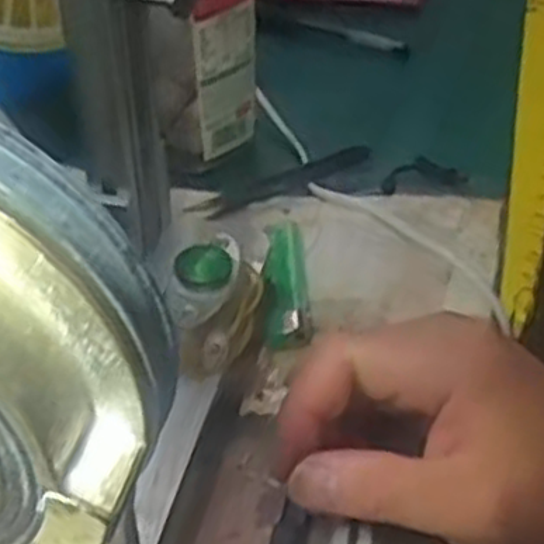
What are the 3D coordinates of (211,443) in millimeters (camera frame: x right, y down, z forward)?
(-24, 68, 373)

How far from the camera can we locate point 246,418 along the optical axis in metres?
0.386

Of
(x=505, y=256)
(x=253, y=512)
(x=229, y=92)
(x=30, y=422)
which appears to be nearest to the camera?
(x=30, y=422)

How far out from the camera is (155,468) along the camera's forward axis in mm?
338

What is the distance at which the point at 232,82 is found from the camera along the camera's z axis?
490mm

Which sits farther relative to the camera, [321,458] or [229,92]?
[229,92]

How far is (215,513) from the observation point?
35.0 centimetres

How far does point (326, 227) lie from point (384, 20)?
0.218m

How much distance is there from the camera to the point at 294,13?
642 millimetres

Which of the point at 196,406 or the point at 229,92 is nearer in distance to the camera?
the point at 196,406

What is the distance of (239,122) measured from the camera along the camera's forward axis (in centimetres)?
51.4

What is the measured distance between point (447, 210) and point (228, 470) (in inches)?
7.00

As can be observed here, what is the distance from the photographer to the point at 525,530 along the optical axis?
29.4 centimetres

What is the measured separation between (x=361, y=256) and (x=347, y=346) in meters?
0.147

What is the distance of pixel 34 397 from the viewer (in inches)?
6.95

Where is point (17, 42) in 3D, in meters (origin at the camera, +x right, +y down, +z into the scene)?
(-0.131, -0.118, 0.490)

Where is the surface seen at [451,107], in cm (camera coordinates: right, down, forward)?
(10.6, -9.7, 57.6)

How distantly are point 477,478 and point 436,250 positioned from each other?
6.23 inches

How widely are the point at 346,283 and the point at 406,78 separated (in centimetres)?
20.3

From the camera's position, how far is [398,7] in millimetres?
642

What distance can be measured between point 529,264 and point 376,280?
0.234 feet

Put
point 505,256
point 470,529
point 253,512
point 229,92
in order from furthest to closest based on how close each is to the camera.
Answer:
point 229,92, point 505,256, point 253,512, point 470,529

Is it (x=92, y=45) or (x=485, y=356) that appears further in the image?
(x=92, y=45)
